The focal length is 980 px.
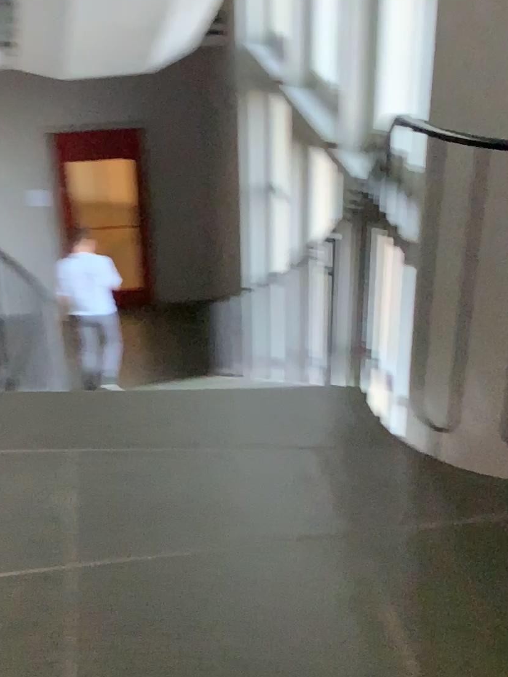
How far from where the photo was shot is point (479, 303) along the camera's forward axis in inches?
131

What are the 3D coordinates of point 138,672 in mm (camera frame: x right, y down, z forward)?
(-248, 716, 2063)

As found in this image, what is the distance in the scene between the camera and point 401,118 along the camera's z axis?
4561 millimetres

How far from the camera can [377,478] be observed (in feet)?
8.93

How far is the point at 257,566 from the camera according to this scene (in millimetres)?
2384

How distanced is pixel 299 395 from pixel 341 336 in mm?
1661

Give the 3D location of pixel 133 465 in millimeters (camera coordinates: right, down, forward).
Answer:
(-346, 363, 2796)

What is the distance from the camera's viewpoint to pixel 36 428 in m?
2.97

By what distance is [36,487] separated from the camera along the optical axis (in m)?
2.70

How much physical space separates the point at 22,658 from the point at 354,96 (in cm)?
370

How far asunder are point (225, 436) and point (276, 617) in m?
0.79

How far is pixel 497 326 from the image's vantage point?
10.7 ft

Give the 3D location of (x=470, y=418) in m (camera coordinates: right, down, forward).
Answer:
(0.68, 0.25, 3.11)

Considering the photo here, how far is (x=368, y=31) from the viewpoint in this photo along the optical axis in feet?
16.1

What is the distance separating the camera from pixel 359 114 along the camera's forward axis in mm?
5030
